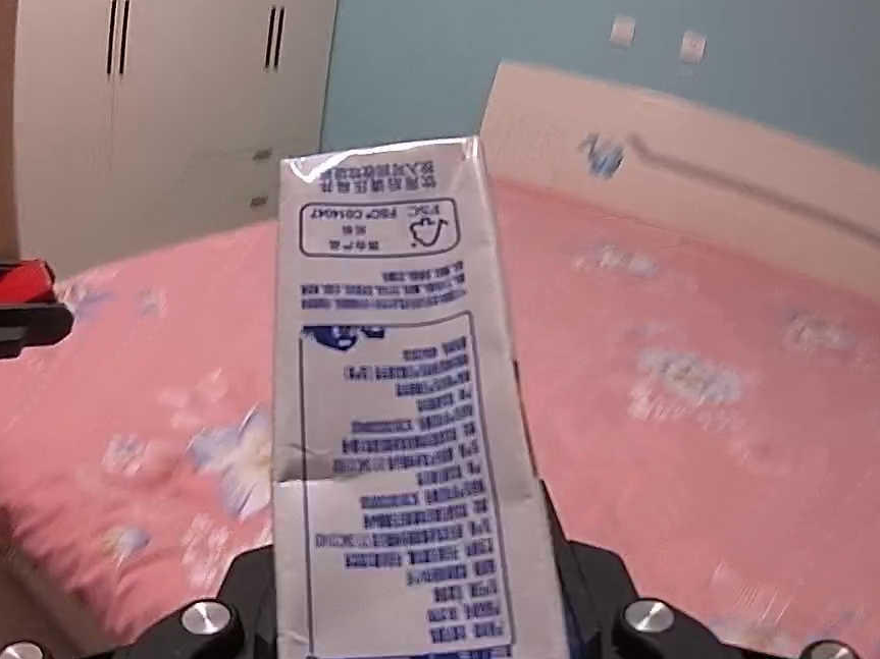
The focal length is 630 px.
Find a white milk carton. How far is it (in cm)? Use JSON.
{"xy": [402, 457], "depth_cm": 8.4}
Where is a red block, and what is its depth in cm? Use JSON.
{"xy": [19, 284], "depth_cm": 20.4}
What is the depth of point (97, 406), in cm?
77.8
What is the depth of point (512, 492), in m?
0.081
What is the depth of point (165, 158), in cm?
223.2
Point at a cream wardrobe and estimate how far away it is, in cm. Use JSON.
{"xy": [167, 19], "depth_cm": 195.8}
